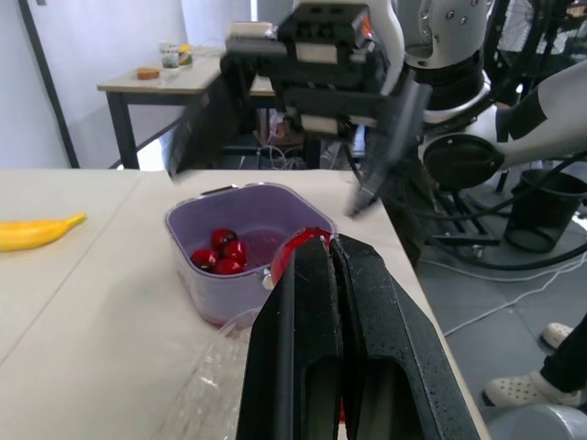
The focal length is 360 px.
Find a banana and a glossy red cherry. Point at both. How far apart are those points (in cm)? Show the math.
Banana: at (19, 236), depth ≈ 43.1 cm
Glossy red cherry: at (223, 237), depth ≈ 40.3 cm
Offset across the image ≈ 25.2 cm
Depth offset = 43.1 - 40.3 = 2.8 cm
Straight-line distance = √(offset across the image² + depth offset²) = √(25.2² + 2.8²) = 25.4 cm
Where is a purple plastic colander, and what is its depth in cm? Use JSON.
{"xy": [266, 213], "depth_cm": 44.8}
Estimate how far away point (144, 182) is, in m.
0.597
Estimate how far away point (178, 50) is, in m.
1.388
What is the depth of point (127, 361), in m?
0.306
